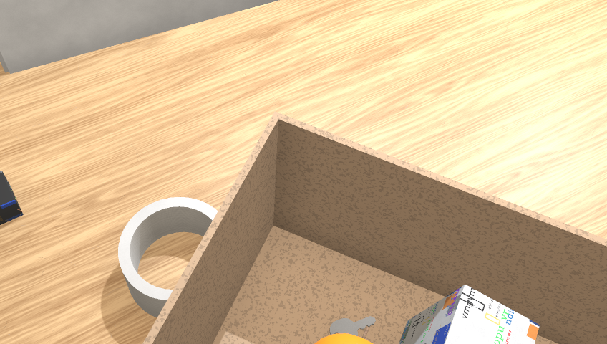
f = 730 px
What distance separates the spot at (x=148, y=169) from the camera in mm? Answer in JSON. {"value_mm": 697}
Depth of the key near (x=350, y=325) from the viewer in mm? Answer in JSON. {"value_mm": 621}
What's the camera depth reading for the spot at (x=376, y=190) in mm? Answer in JSON. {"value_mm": 550}
Which object has the greater depth, the spot at (x=5, y=334) or the spot at (x=605, y=246)? Answer in JSON. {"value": "spot at (x=5, y=334)"}
